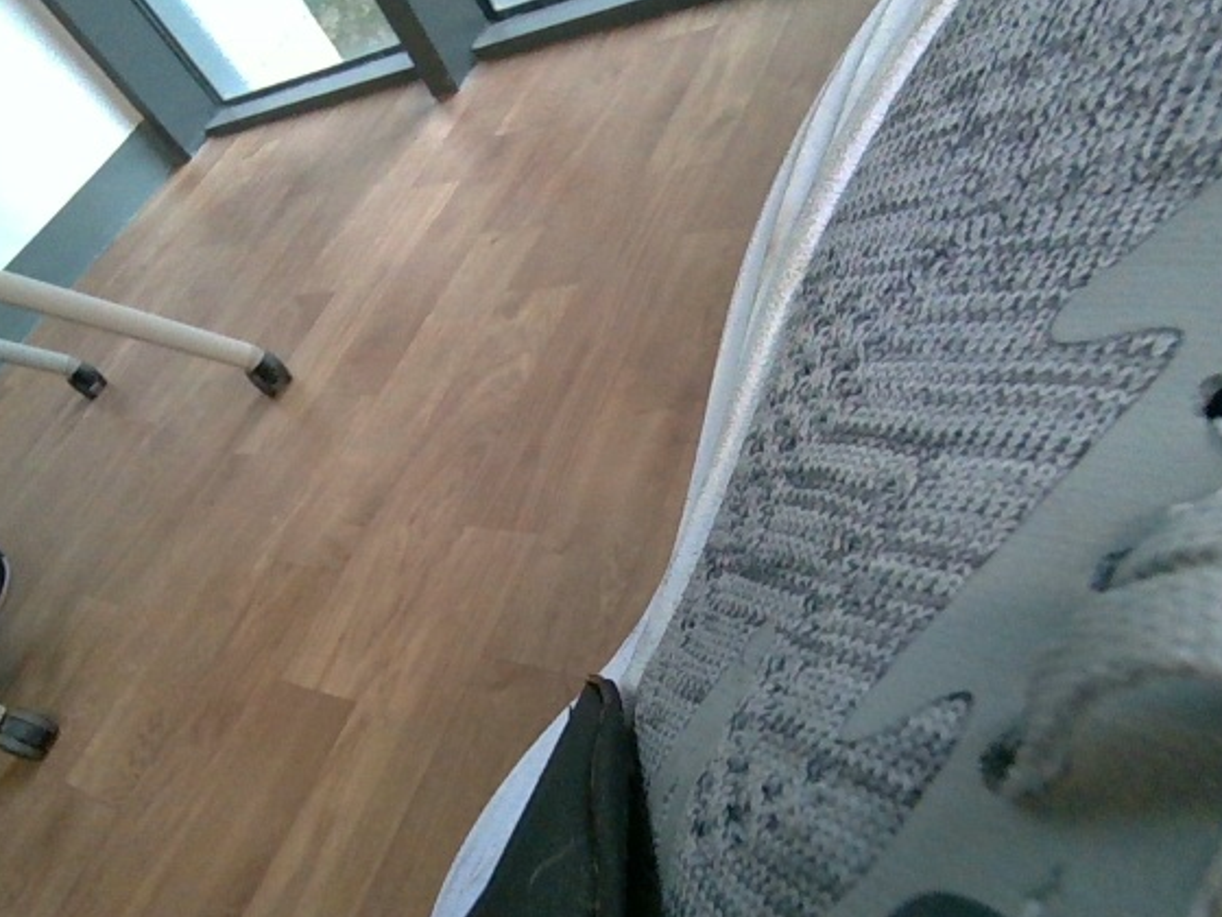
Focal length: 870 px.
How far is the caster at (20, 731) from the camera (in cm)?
87.0
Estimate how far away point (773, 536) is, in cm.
8.2
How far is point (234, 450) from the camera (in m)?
1.076
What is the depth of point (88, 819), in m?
0.813
